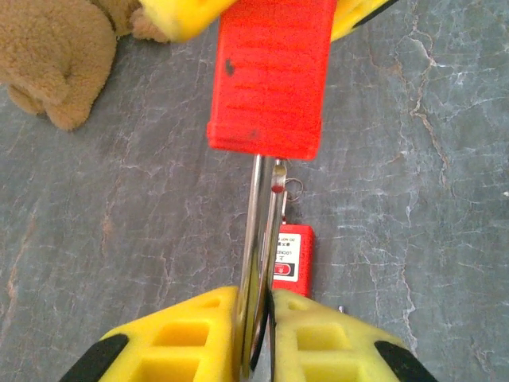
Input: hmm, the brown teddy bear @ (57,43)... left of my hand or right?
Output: Left
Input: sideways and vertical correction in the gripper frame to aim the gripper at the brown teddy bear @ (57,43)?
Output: Left by 19.4 centimeters / up by 7.1 centimeters
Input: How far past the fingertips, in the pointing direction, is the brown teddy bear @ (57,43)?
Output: 26.3 centimeters
